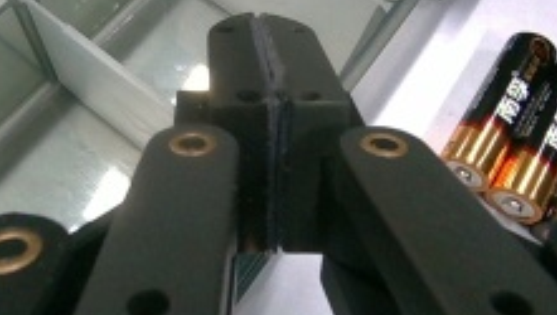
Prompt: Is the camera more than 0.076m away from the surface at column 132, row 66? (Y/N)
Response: Y

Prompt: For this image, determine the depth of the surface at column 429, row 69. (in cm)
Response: 16.7cm

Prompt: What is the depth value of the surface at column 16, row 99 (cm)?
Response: 13.4cm

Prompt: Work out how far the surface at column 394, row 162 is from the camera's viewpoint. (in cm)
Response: 7.4cm

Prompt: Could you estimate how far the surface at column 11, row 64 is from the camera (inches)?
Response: 4.8in

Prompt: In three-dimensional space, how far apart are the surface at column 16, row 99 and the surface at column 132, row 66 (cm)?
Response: 3.3cm

